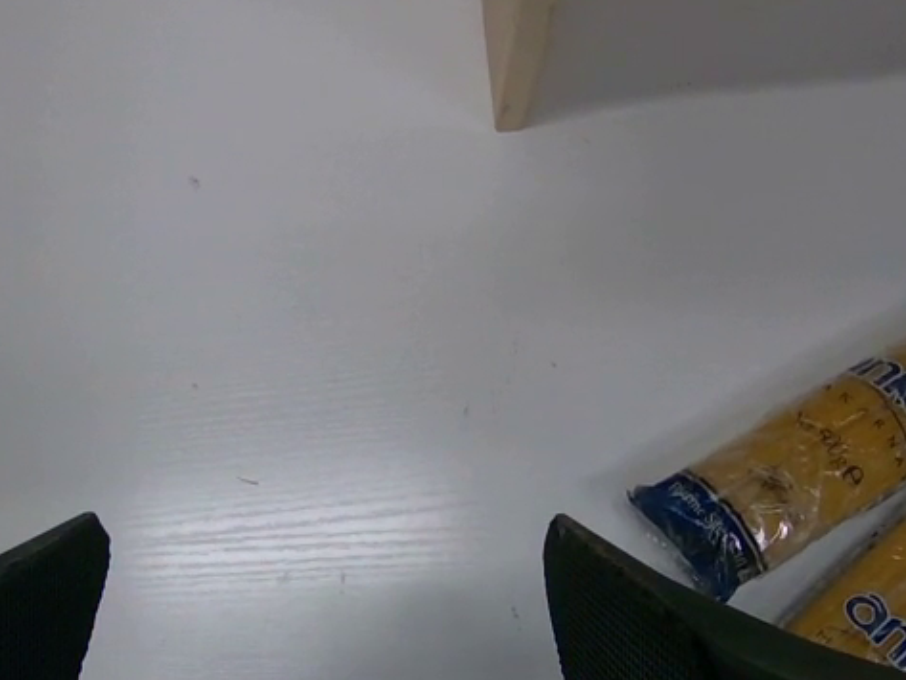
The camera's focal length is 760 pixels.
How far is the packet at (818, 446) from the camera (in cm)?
32.7
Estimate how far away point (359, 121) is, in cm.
42.1
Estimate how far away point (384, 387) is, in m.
0.39
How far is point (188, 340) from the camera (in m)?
0.40
